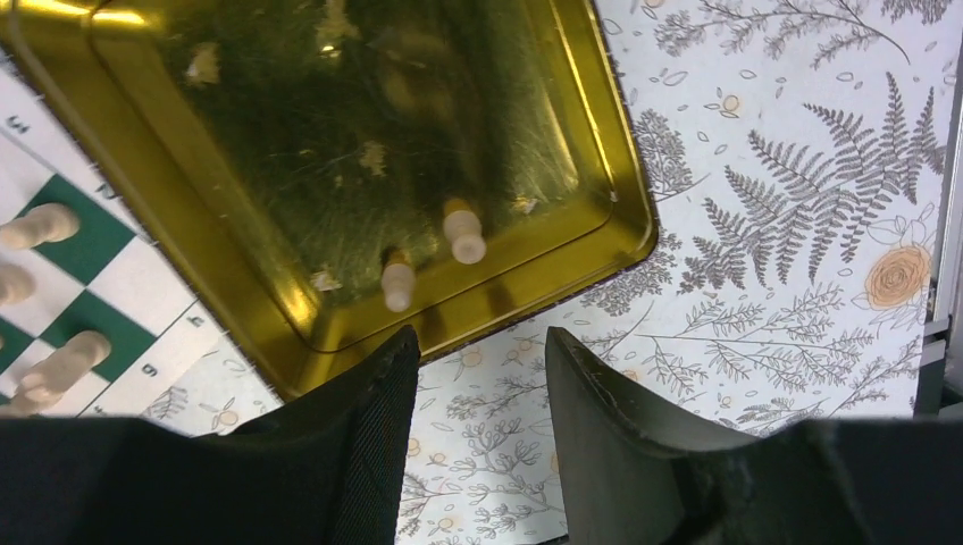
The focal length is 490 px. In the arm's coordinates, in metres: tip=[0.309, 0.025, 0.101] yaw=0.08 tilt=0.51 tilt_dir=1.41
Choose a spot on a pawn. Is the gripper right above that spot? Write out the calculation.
Pawn: at (462, 224)
Going straight down, the gripper lands at: (465, 266)
Error right in the image ≈ 0.001 m
Error up in the image ≈ 0.013 m
Image right, in the arm's axes = (cos(yaw), sin(yaw)) = (cos(0.08), sin(0.08)) = (0.997, 0.080)
Image up, in the arm's axes = (-sin(yaw), cos(yaw)) = (-0.080, 0.997)
Move = error right × image right + error up × image up = 0.001 × (0.997, 0.080) + 0.013 × (-0.080, 0.997) = (0.000, 0.013) m
Goal = tip + move = (0.309, 0.025) + (0.000, 0.013) = (0.309, 0.038) m
Length of the move = √(0.000² + 0.013²) = 0.013 m
Lined up (within 0.02 m)? 0.013 < 0.02, so yes
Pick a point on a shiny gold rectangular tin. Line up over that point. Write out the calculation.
Shiny gold rectangular tin: at (285, 124)
Going straight down, the gripper lands at: (465, 266)
Error right in the image ≈ -0.072 m
Error up in the image ≈ 0.056 m
Image right, in the arm's axes = (cos(yaw), sin(yaw)) = (cos(0.08), sin(0.08)) = (0.997, 0.080)
Image up, in the arm's axes = (-sin(yaw), cos(yaw)) = (-0.080, 0.997)
Move = error right × image right + error up × image up = -0.072 × (0.997, 0.080) + 0.056 × (-0.080, 0.997) = (-0.076, 0.050) m
Goal = tip + move = (0.309, 0.025) + (-0.076, 0.050) = (0.233, 0.075) m
Length of the move = √((-0.076)² + 0.050²) = 0.091 m
Lined up before the move (within 0.02 m)? 0.091 ≥ 0.02, so no
